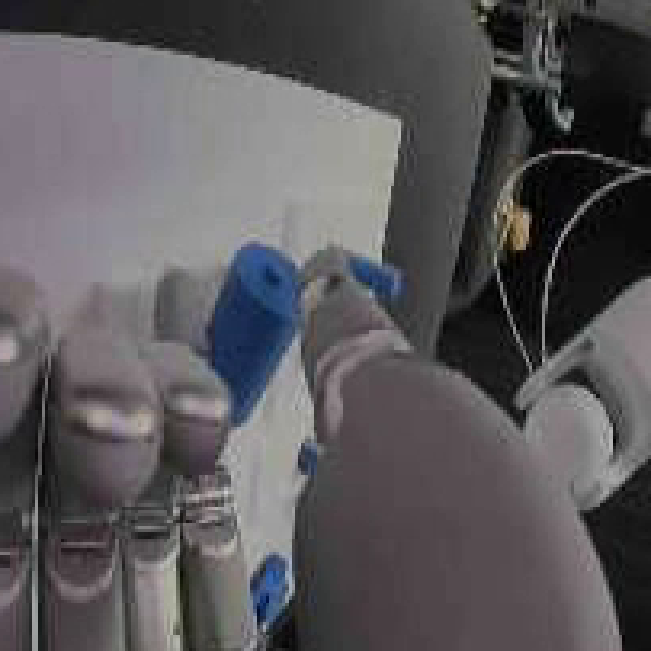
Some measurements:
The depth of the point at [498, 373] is 210 centimeters.
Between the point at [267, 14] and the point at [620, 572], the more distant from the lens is the point at [620, 572].
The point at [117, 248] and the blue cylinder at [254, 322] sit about 5 centimeters from each other.
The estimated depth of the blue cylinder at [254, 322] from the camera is 16 centimeters.
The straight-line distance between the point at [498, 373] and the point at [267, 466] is 204 centimeters.
